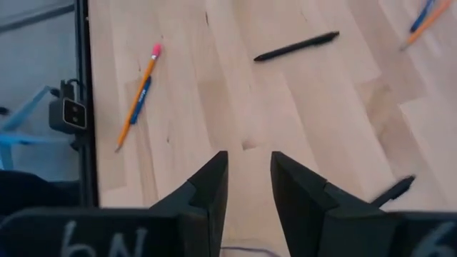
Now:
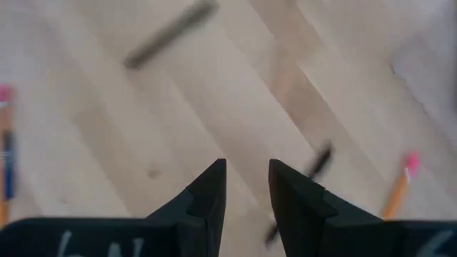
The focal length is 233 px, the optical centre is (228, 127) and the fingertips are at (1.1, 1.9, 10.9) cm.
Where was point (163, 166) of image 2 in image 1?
[258, 141]
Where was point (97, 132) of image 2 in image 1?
[214, 99]
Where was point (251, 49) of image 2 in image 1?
[358, 77]
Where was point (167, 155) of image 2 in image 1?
[263, 135]
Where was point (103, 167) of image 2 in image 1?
[208, 125]
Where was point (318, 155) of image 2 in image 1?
[396, 182]
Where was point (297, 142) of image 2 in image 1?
[380, 165]
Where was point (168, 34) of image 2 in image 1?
[297, 46]
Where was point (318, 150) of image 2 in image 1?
[398, 178]
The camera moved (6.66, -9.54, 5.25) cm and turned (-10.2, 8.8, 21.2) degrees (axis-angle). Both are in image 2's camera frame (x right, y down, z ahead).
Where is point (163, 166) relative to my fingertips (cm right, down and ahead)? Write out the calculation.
Match in image 1: (258, 141)
Lens distortion: small
Corrected for the turn = (258, 141) rotated by (10.2, -8.8, -21.2) degrees = (218, 95)
Shift in y = 95 - 166 = -71 px
Pixels from centre = 95 - 127 = -32 px
Depth = (focal length × move down - pixels from centre × move ahead) / shift = (233 × (-9.54) - (-32) × 5.25) / (-71) = (-2222.82 - (-168)) / (-71) = -2054.82 / (-71) = 28.9 cm
Right of the camera = (x - centre x) × depth / focal length = (163 - 228) × 28.9 / 233 = -8.1 cm
Down from the camera = (y - centre y) × depth / focal length = (166 - 127) × 28.9 / 233 = 4.8 cm
Offset = (right, down, depth) - fingertips = (-8.1, 4.8, 28.9) - (1.1, 1.9, 10.9) = (-9.2, 2.9, 18.0) cm
If I closed now, would that point be between the fingertips? no
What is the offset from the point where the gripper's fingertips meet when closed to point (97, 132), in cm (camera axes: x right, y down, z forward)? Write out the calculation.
Match in image 1: (214, 99)
Lens distortion: small
Corrected for the turn = (214, 99) rotated by (10.2, -8.8, -21.2) degrees = (159, 70)
Shift in x = 159 - 97 = 62 px
Pixels from centre = 159 - 228 = -69 px
Depth = (focal length × move right - pixels from centre × move ahead) / shift = (233 × 6.66 - (-69) × 5.25) / 62 = (1551.78 - (-362.25)) / 62 = 1914.03 / 62 = 30.9 cm
Right of the camera ≈ -17.6 cm
Down from the camera ≈ 0.6 cm
Offset = (right, down, depth) - fingertips = (-17.6, 0.6, 30.9) - (1.1, 1.9, 10.9) = (-18.7, -1.3, 20.0) cm
If I closed now, would that point be between the fingertips? no
